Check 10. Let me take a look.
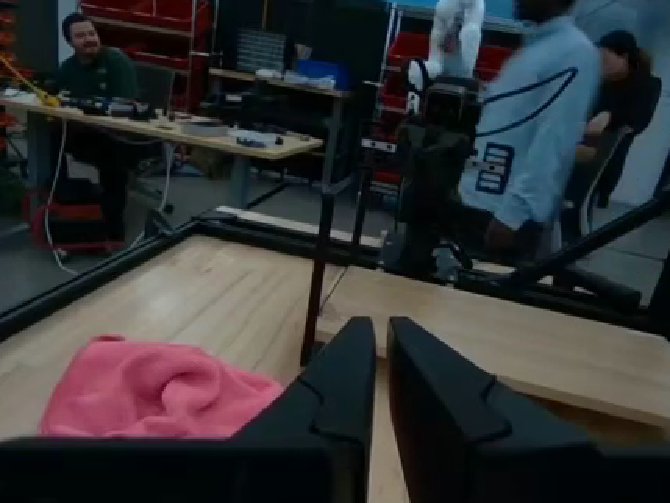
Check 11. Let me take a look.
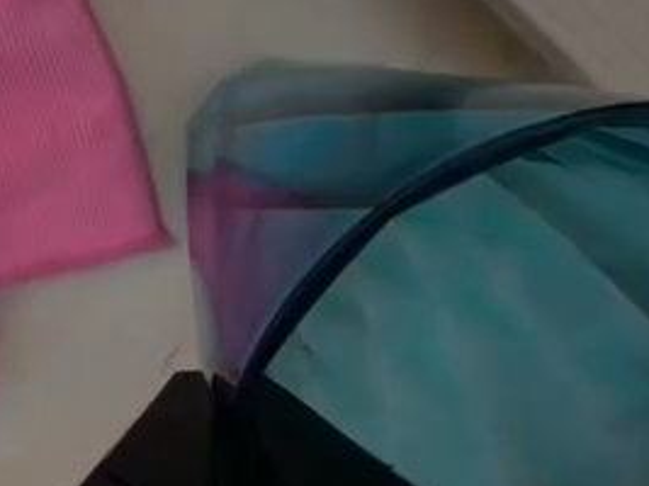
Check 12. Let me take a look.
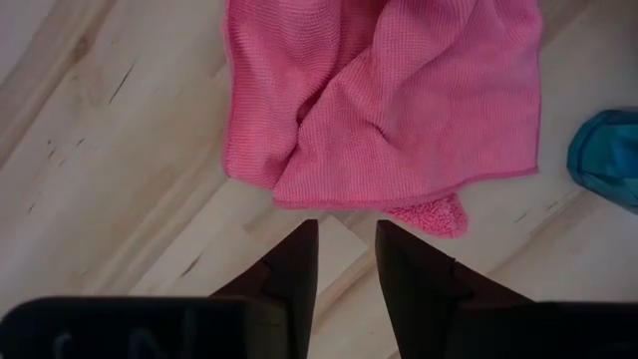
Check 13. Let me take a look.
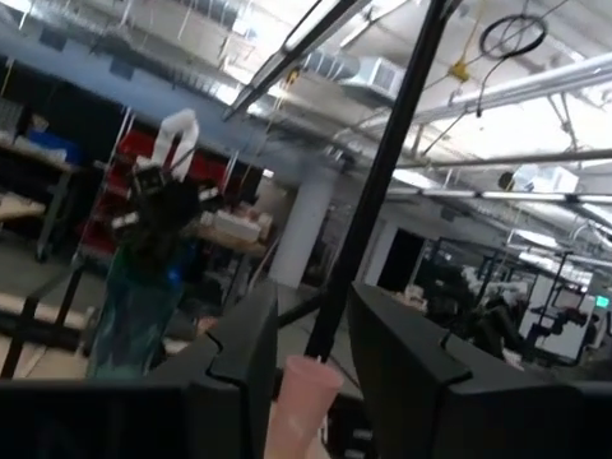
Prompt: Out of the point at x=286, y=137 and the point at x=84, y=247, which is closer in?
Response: The point at x=84, y=247

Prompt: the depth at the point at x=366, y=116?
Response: Approx. 4.81 metres

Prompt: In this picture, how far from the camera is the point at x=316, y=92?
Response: Approx. 4.59 metres

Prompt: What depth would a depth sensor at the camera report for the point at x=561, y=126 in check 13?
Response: Approx. 3.87 metres

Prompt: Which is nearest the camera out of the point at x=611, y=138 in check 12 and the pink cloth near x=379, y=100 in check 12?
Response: The pink cloth near x=379, y=100 in check 12

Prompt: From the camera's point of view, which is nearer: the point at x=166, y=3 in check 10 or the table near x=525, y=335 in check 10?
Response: The table near x=525, y=335 in check 10

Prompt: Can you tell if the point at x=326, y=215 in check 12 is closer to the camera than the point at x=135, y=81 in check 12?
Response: No

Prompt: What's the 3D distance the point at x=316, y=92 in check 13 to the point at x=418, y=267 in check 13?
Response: Approx. 2.38 metres

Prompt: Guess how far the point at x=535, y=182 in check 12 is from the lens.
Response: Approx. 0.24 metres

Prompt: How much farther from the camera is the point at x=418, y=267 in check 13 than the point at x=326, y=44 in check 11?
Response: 4.83 metres

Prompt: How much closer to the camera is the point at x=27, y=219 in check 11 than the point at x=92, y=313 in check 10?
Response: 0.32 metres

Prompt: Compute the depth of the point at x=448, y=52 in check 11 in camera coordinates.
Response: Approx. 0.27 metres

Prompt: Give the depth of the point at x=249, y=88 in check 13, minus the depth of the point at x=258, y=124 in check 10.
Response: 1.86 metres

